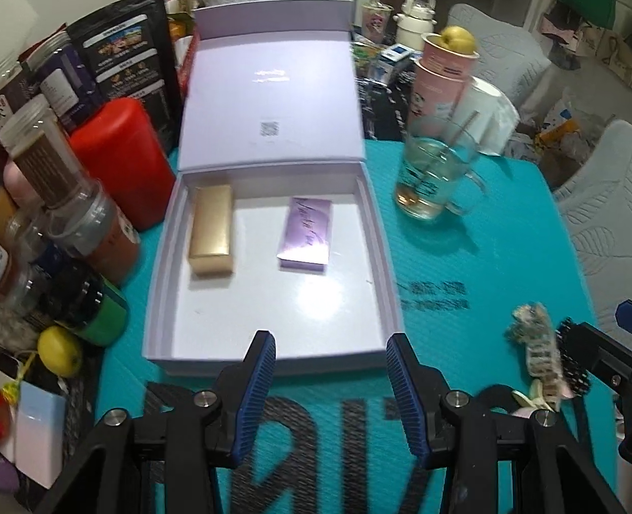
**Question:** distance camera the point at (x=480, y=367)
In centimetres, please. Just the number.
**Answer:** 27.8

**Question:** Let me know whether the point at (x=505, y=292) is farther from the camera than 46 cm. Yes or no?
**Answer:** no

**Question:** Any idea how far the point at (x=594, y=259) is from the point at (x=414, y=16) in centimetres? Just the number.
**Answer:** 71.2

